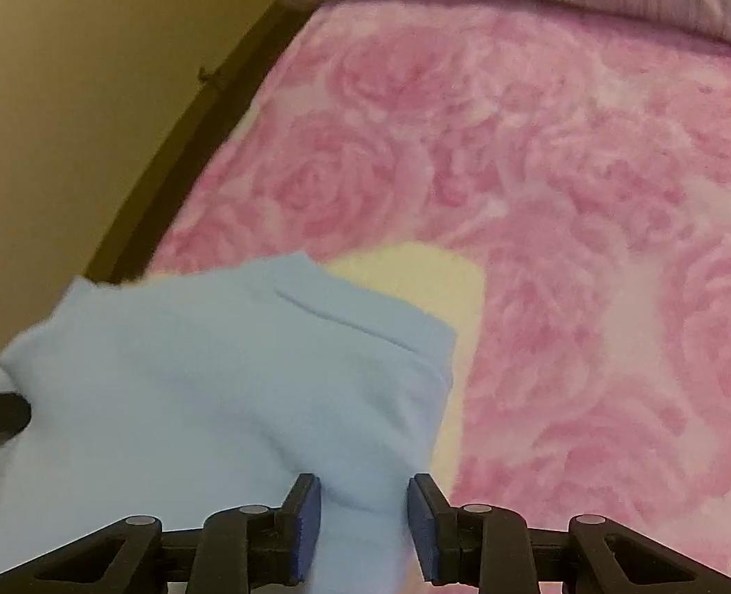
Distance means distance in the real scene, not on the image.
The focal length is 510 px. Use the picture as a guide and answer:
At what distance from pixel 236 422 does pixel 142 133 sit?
4.520ft

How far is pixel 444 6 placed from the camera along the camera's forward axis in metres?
0.406

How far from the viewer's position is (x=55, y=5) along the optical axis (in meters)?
0.919

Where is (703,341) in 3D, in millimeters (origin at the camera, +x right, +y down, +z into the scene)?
(172, 18, 216)

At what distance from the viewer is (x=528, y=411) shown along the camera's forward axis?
223 mm

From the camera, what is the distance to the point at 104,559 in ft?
0.226

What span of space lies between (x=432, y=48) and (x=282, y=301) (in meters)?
0.299

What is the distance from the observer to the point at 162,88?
4.341 ft

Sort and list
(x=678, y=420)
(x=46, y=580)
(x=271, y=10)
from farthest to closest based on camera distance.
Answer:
(x=271, y=10)
(x=678, y=420)
(x=46, y=580)

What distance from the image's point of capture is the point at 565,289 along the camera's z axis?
0.253 metres

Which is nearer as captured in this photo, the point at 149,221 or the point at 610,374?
the point at 610,374

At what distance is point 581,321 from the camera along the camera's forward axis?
241 mm

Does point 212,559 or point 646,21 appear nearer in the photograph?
point 212,559

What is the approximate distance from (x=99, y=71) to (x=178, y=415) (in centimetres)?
129.4

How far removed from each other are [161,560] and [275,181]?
30.1 cm

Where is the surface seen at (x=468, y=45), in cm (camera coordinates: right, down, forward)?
(8.4, -20.8, 37.5)

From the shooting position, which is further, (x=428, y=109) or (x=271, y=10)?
(x=271, y=10)

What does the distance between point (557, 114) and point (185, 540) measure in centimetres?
33.5

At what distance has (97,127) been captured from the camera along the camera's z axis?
114.5 cm

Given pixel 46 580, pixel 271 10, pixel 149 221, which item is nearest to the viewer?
pixel 46 580

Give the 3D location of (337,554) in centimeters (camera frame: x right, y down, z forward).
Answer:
(-0.7, 7.1, 12.8)

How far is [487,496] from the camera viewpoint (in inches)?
8.11

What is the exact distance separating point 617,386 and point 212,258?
255mm
